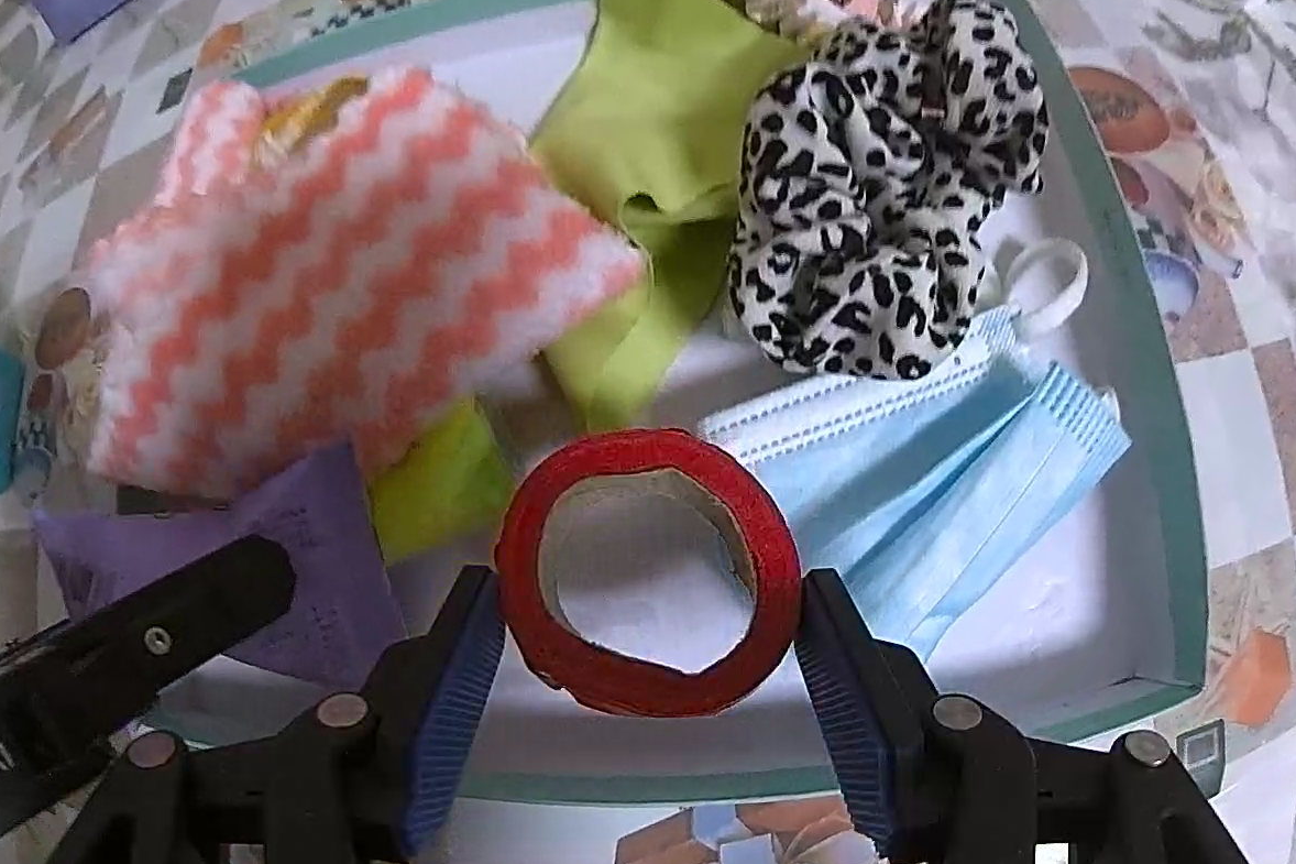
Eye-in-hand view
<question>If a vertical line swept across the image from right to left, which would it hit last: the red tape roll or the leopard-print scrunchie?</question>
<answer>the red tape roll</answer>
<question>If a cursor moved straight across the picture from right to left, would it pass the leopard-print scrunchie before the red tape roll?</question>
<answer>yes</answer>
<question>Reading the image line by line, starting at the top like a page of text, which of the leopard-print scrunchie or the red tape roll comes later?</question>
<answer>the red tape roll</answer>
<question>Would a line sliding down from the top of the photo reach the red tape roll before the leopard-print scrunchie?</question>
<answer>no</answer>
